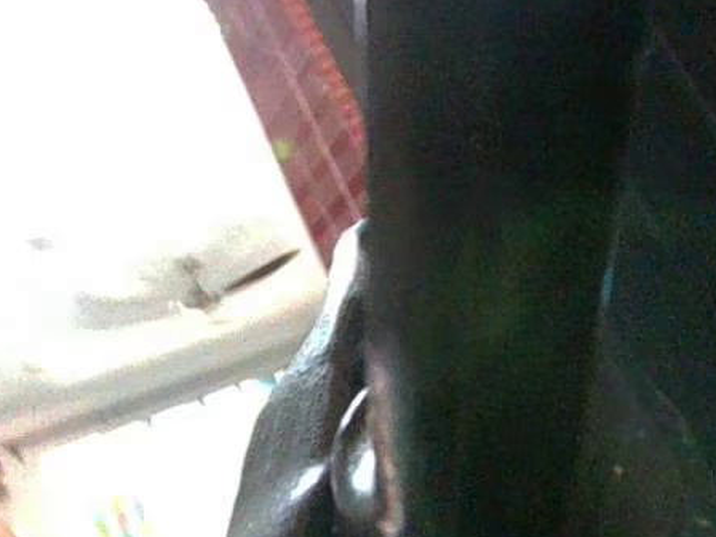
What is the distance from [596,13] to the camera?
2.23 inches

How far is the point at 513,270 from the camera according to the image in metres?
0.06

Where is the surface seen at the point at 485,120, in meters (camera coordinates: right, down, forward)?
(0.011, -0.013, 0.057)

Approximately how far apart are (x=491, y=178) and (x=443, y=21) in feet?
0.05

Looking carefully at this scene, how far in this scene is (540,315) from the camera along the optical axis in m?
0.06

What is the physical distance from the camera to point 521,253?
6.0 cm

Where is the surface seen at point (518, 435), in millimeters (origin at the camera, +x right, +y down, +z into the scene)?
(16, 16, 63)

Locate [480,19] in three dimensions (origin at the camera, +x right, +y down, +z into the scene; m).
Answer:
(0.011, -0.022, 0.056)

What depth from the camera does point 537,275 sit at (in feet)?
0.20

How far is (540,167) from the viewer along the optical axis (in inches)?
2.31

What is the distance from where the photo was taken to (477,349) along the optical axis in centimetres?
6.2

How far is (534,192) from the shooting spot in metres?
0.06

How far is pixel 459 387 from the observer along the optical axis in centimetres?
6.3
